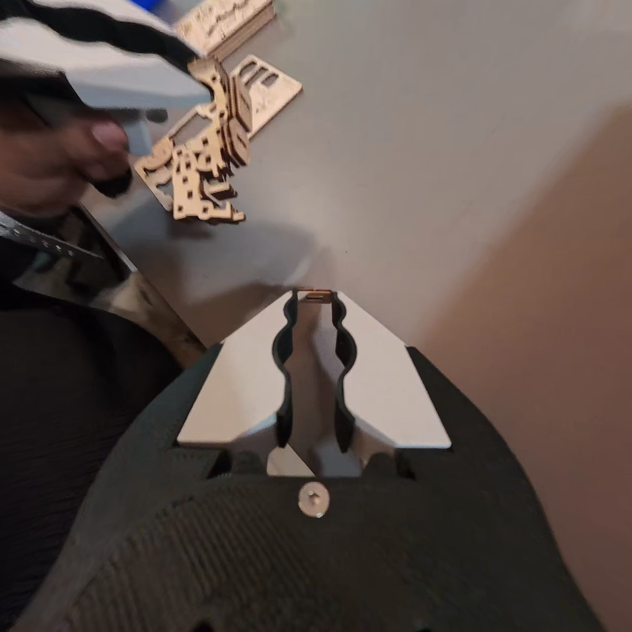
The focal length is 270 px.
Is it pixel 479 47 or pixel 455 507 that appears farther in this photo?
pixel 479 47

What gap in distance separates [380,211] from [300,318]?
0.091 metres

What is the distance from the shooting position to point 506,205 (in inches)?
6.25

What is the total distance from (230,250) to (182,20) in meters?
0.331

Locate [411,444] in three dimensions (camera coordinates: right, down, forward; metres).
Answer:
(0.023, 0.031, 0.064)

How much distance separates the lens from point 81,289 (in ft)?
4.348

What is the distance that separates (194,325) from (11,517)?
13.6cm

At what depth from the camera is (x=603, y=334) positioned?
0.128m

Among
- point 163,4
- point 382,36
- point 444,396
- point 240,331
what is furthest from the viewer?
point 163,4

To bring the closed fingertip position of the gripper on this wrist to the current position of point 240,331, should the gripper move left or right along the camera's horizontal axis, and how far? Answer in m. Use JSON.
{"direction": "left", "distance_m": 0.029}

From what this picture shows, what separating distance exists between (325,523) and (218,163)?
150 mm

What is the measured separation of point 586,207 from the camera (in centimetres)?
14.6

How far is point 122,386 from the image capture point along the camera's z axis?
0.698 feet

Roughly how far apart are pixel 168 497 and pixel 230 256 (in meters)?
0.179

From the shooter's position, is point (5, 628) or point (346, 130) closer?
point (5, 628)

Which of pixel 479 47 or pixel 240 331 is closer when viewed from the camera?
pixel 240 331

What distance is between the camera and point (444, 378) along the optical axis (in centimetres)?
8.1

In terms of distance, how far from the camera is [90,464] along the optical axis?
0.169 meters

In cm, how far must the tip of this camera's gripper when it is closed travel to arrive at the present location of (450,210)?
10.1

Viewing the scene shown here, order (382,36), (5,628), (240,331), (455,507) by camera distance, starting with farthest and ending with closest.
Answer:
(382,36) → (5,628) → (240,331) → (455,507)

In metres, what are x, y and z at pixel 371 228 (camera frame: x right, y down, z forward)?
(0.038, -0.059, 0.180)

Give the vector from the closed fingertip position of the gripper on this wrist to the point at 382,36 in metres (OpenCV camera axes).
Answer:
(0.058, -0.228, 0.077)

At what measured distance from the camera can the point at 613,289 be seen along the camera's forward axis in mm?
132

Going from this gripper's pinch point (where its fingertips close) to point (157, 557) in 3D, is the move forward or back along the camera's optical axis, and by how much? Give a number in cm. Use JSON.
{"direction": "back", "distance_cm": 11.0}

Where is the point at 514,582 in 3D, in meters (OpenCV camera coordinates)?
(0.030, 0.041, 0.041)

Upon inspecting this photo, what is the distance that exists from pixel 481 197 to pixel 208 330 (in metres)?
0.202

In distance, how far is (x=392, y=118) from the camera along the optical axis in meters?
0.202
